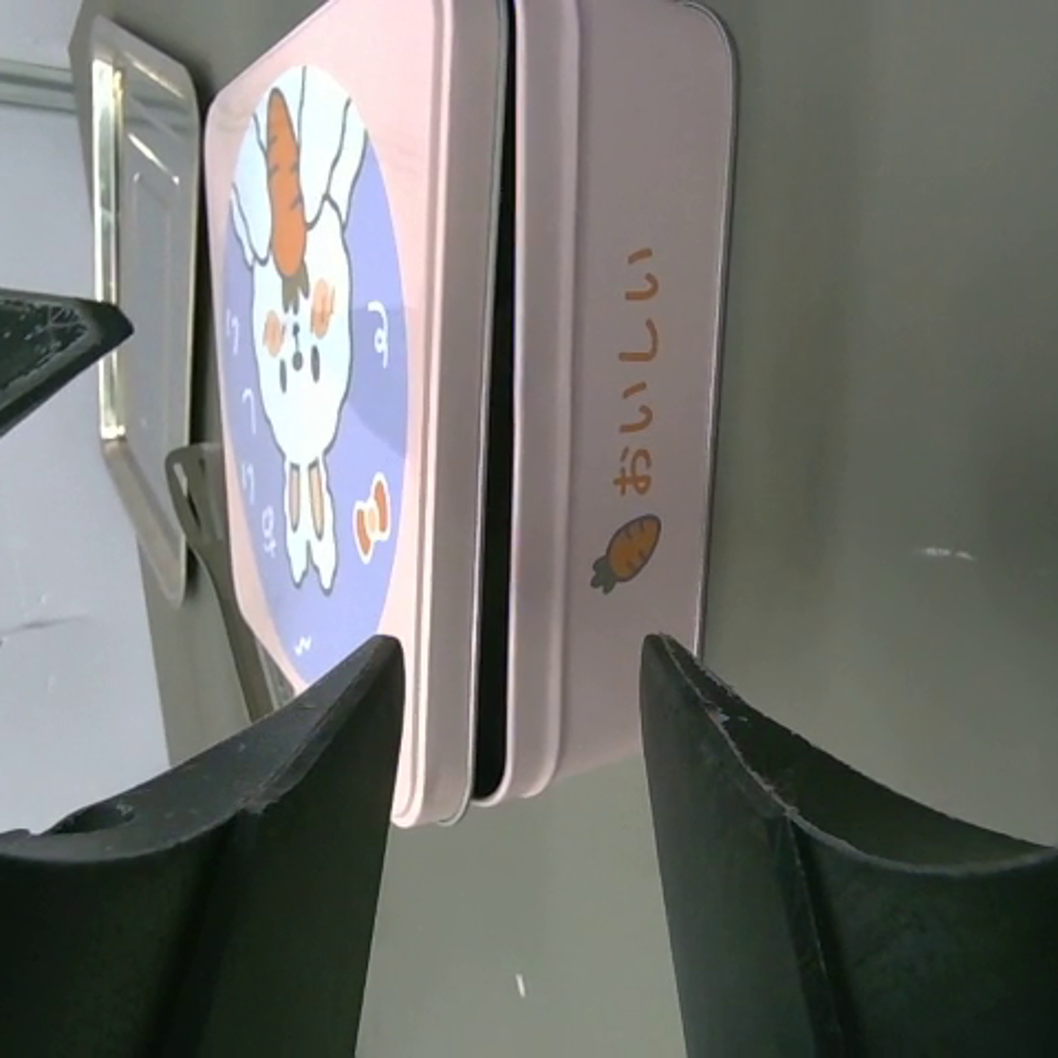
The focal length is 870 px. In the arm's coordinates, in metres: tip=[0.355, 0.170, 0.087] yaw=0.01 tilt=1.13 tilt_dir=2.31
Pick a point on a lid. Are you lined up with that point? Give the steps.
Lid: pixel (333, 375)
Where the gripper would land, going straight down: (775, 606)
Offset right in the image ~ -0.074 m
Offset up in the image ~ 0.050 m
Image right, in the arm's axes = (cos(yaw), sin(yaw)) = (cos(0.01), sin(0.01)) = (1.000, 0.010)
Image up, in the arm's axes = (-sin(yaw), cos(yaw)) = (-0.010, 1.000)
Move = offset right * image right + offset up * image up = -0.074 * (1.000, 0.010) + 0.050 * (-0.010, 1.000) = (-0.074, 0.049) m
Goal = tip + move = (0.355, 0.170) + (-0.074, 0.049) = (0.281, 0.219) m
Length of the move = sqrt((-0.074)**2 + 0.049**2) = 0.089 m
Lined up (within 0.02 m)? 0.089 >= 0.02, so no
